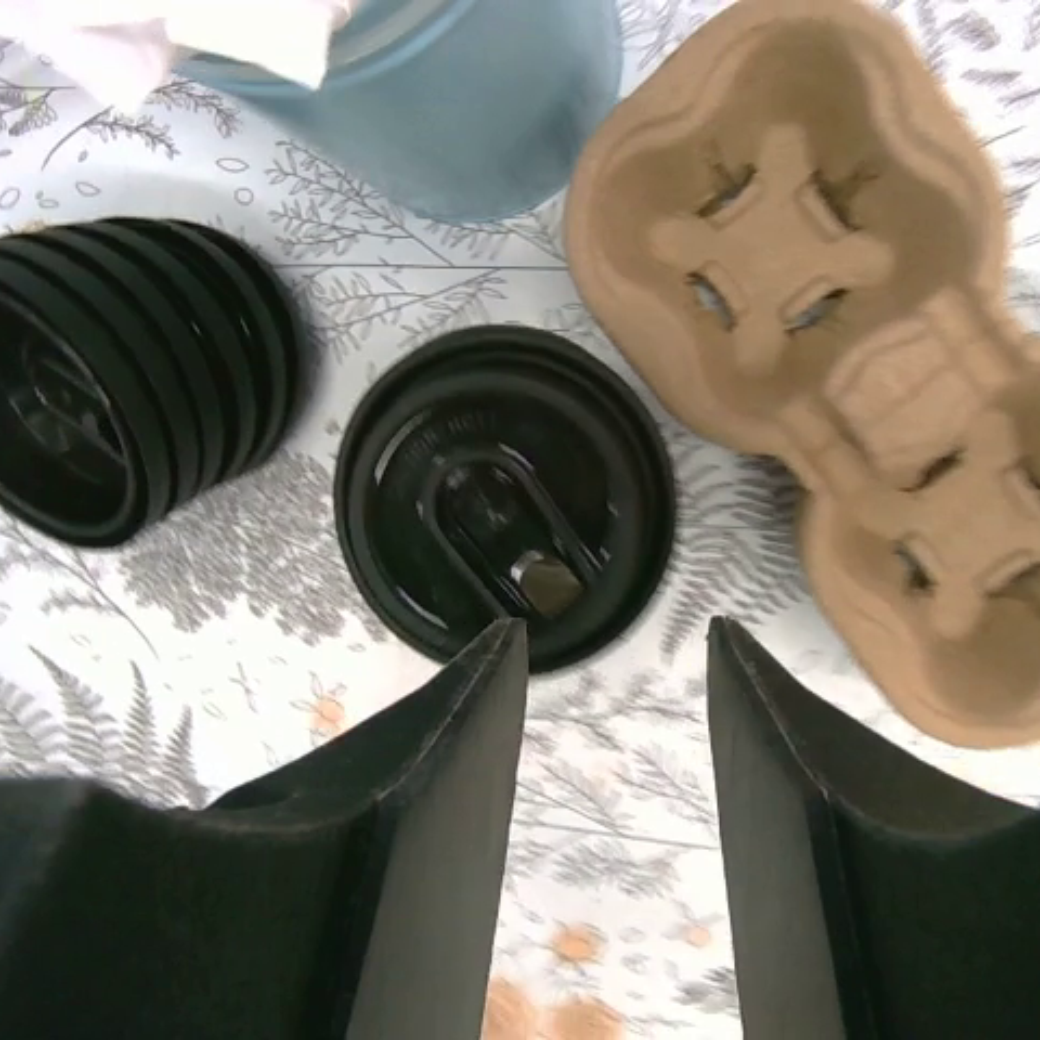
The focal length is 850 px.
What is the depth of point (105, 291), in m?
0.224
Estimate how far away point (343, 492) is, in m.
0.213
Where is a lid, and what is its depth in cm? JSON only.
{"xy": [503, 466], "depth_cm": 20.2}
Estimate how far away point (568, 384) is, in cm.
19.9
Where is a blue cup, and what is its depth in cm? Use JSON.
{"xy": [464, 107], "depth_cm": 19.9}
